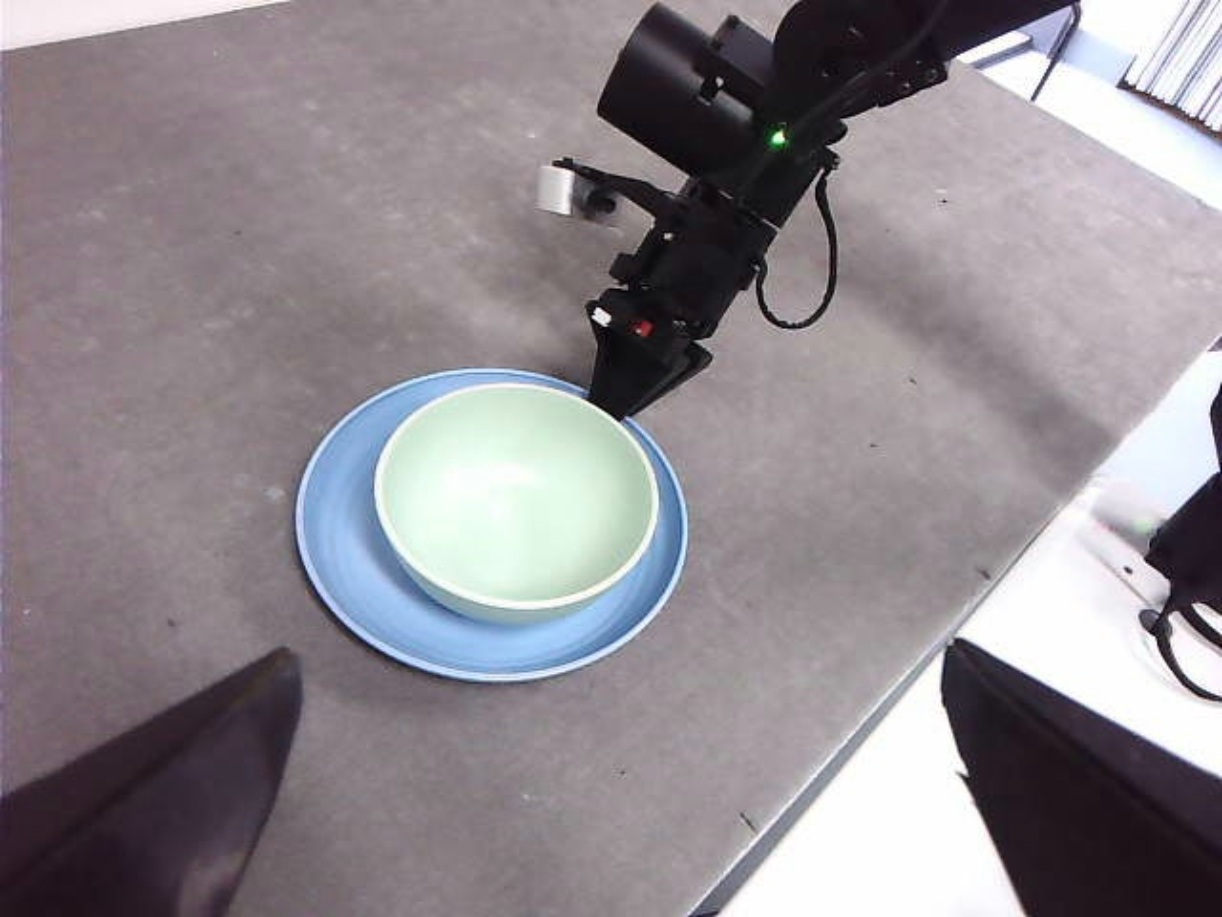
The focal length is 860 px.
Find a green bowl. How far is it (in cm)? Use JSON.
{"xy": [516, 495], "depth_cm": 47.8}
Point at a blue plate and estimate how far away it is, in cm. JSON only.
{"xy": [358, 577], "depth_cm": 42.8}
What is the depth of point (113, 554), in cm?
41.9
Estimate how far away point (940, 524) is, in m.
0.530
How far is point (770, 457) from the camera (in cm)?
53.8
